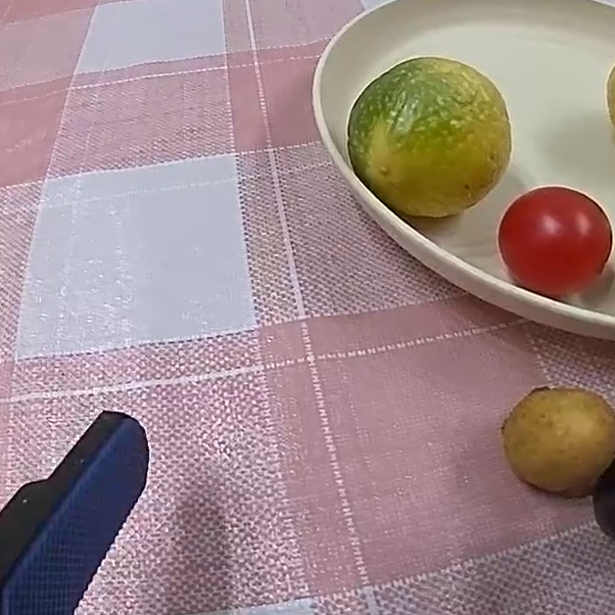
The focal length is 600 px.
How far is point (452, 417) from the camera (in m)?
0.146
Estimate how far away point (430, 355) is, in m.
0.158
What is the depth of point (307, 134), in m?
0.217
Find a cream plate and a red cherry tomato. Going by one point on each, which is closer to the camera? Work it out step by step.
Cream plate: pixel (551, 47), depth ≈ 26.5 cm
Red cherry tomato: pixel (557, 237), depth ≈ 15.4 cm
Depths: 15.4 < 26.5
Closer to the camera: red cherry tomato
